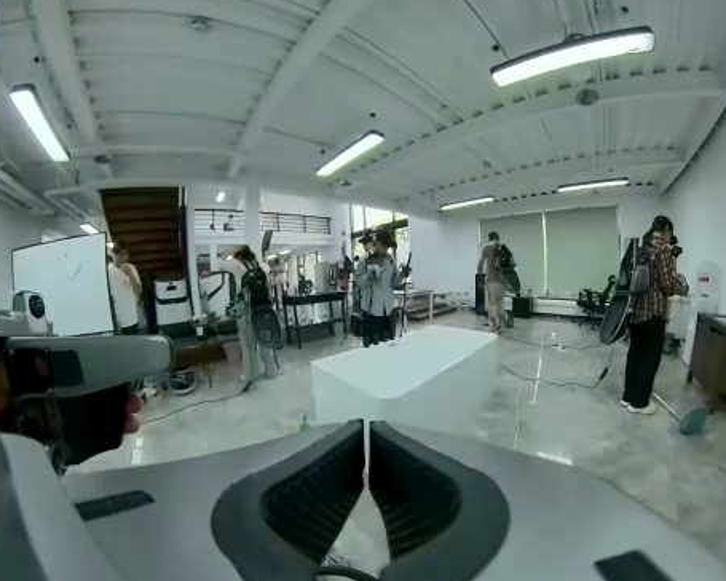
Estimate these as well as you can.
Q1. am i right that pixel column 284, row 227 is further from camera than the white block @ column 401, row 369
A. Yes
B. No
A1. A

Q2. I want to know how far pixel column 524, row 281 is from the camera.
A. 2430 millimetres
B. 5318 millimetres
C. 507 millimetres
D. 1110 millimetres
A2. B

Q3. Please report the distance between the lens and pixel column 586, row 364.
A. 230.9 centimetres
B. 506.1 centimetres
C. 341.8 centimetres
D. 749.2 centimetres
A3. A

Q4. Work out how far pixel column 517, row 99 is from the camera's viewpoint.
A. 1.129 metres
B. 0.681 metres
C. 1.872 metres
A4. C

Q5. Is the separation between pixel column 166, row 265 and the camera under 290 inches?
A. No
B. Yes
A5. B

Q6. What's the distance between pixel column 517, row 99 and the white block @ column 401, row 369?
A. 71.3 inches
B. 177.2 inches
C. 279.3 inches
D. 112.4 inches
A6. D

